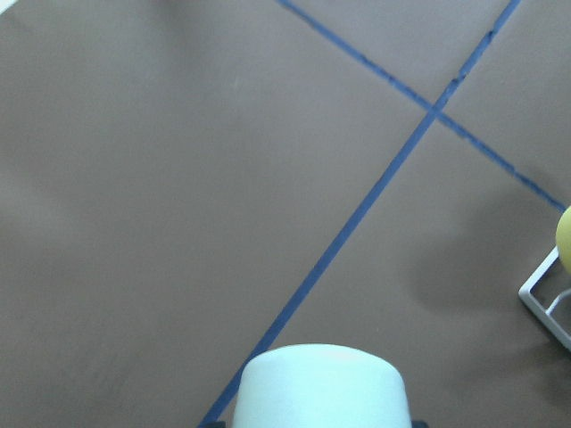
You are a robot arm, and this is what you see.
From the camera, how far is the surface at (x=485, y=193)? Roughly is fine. 418 mm.
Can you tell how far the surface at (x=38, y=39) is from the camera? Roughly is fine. 410 mm.
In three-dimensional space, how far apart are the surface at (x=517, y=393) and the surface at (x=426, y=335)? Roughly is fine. 94 mm.
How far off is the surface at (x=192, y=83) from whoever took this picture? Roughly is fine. 416 mm.
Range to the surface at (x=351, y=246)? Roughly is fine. 389 mm.
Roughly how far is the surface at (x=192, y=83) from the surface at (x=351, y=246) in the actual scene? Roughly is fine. 226 mm.
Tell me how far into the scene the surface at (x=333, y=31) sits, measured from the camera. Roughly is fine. 449 mm.
